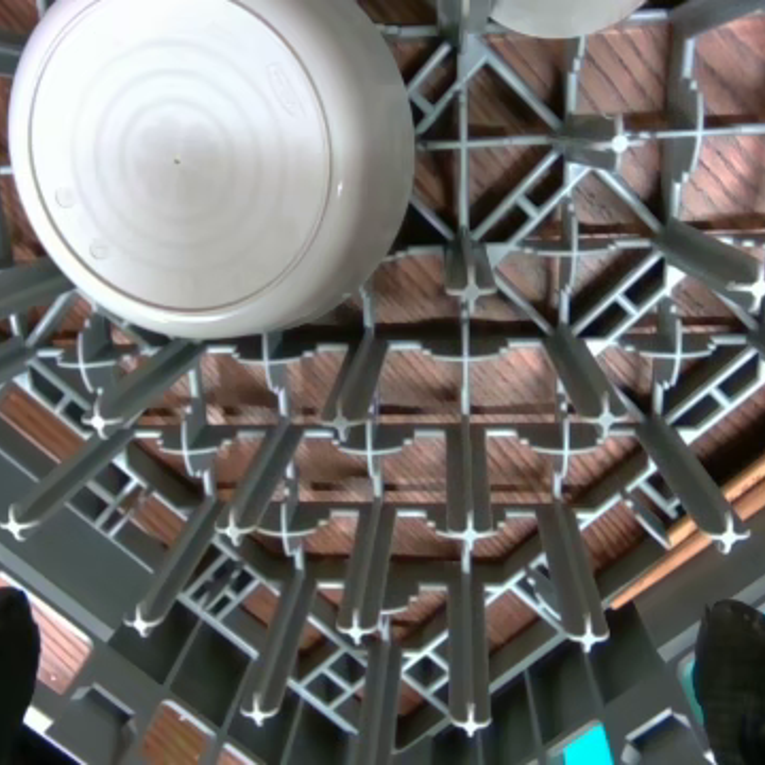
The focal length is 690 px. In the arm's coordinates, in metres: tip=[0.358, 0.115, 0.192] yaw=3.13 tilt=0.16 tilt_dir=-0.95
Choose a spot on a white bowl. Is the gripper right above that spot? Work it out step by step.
White bowl: at (213, 130)
Where the gripper would land: (413, 316)
Error right in the image ≈ -0.049 m
Error up in the image ≈ 0.067 m
Image right, in the arm's axes = (cos(yaw), sin(yaw)) = (cos(3.13), sin(3.13)) = (-1.000, 0.012)
Image up, in the arm's axes = (-sin(yaw), cos(yaw)) = (-0.012, -1.000)
Move = error right * image right + error up * image up = -0.049 * (-1.000, 0.012) + 0.067 * (-0.012, -1.000) = (0.048, -0.068) m
New position = tip + move = (0.358, 0.115) + (0.048, -0.068) = (0.406, 0.047) m
Length of the move = sqrt(0.048^2 + (-0.068)^2) = 0.083 m
Lined up (within 0.02 m)? 0.083 >= 0.02, so no
